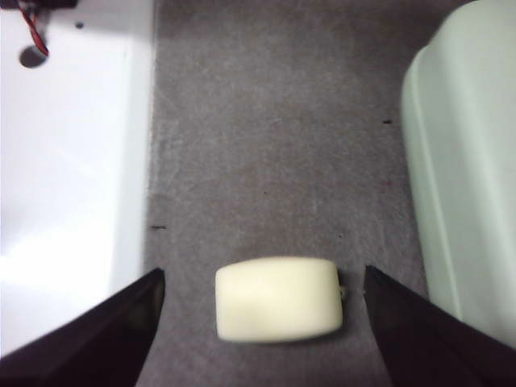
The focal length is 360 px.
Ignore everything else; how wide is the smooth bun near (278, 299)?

About 37 millimetres.

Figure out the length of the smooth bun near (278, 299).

About 61 millimetres.

